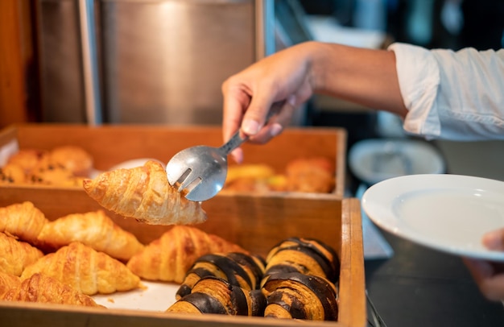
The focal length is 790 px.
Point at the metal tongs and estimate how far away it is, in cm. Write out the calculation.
Position in the image: (205, 166)
Endpoints: (176, 188), (284, 102)
Size in pixels = sqrt((284 - 176)^2 + (188 - 102)^2) = 138 px
Actual size ≈ 14.6 cm
Distance from the camera = focal length * actual size / size in pixels = 790 * 14.6 / 138 = 83.6 cm
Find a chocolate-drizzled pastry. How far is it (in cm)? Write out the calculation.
Position in the image: (220, 299)
Endpoints: (168, 308), (265, 300)
Size in pixels = sqrt((265 - 168)^2 + (308 - 300)^2) = 97 px
Actual size ≈ 9.2 cm
Distance from the camera = focal length * actual size / size in pixels = 790 * 9.2 / 97 = 74.9 cm
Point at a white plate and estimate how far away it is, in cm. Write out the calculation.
Position in the image: (393, 159)
Endpoints: (349, 160), (442, 158)
Size in pixels = sqrt((442 - 349)^2 + (160 - 158)^2) = 93 px
Actual size ≈ 19.2 cm
Distance from the camera = focal length * actual size / size in pixels = 790 * 19.2 / 93 = 163.1 cm
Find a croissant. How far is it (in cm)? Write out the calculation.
Position in the image: (144, 196)
Endpoints: (84, 180), (205, 213)
Size in pixels = sqrt((205 - 84)^2 + (213 - 180)^2) = 125 px
Actual size ≈ 12.5 cm
Distance from the camera = focal length * actual size / size in pixels = 790 * 12.5 / 125 = 79.0 cm
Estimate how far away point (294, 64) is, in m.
0.995
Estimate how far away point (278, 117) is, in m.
1.047
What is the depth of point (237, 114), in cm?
100.6
